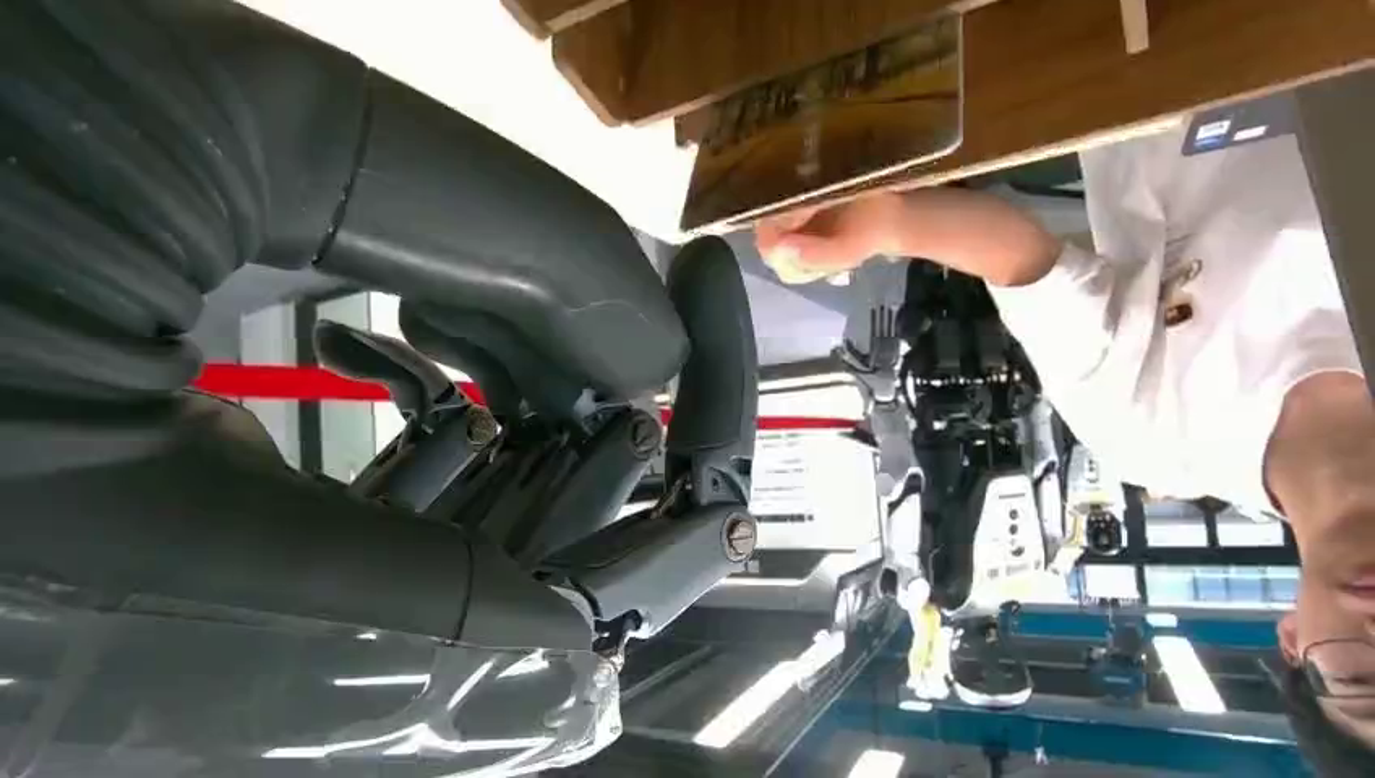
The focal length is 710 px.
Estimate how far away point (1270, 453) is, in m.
0.68
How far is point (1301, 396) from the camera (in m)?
0.66
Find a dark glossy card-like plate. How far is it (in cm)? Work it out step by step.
Position in the image: (818, 122)
Endpoints: (690, 183), (962, 76)
Apparent span = sqrt((962 - 690)**2 + (183 - 76)**2) = 292 px
True span ~ 5.5 cm
Depth = focal length * true span / apparent span = 710 * 5.5 / 292 = 13.4 cm
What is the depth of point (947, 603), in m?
1.89
